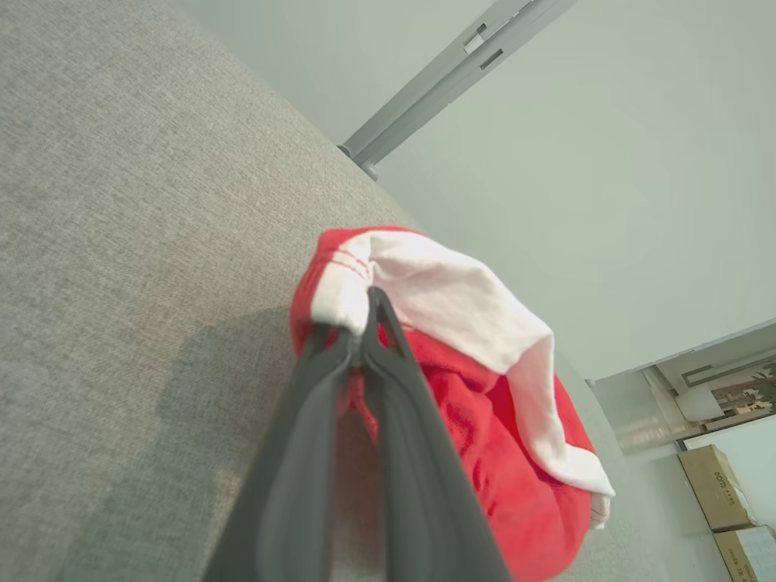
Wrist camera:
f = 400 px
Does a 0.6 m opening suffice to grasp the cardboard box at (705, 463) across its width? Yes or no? Yes.
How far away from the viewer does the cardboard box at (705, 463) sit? Approximately 2.6 m.
